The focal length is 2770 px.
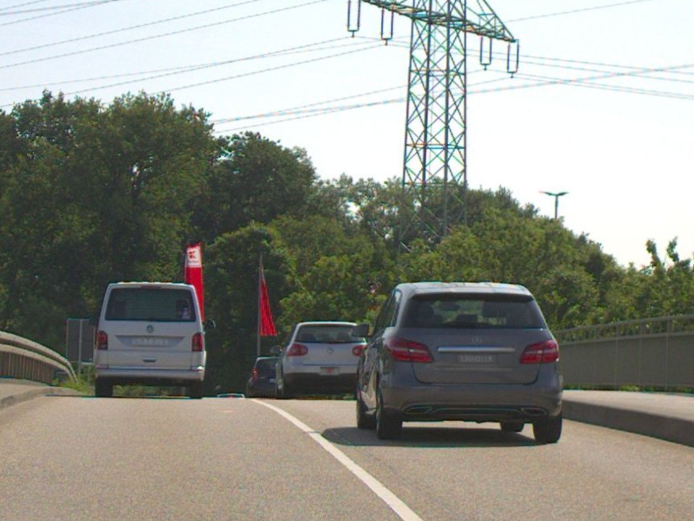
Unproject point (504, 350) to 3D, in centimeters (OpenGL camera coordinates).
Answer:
(145, -82, -2550)

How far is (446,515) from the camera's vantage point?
1664cm

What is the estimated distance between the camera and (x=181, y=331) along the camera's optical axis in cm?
4543

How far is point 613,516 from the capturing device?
1687 centimetres

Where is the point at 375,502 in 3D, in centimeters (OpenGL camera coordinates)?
(18, -152, -1747)

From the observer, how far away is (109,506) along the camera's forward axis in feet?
54.7

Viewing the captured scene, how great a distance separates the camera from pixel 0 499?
17021mm

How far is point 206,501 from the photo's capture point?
17327mm

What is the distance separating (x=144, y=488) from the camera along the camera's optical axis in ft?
59.9

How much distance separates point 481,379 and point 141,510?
30.9ft

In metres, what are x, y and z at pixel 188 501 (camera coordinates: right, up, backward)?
(-0.99, -1.49, -17.27)

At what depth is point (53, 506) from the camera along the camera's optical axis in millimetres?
16507

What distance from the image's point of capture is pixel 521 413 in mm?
25675
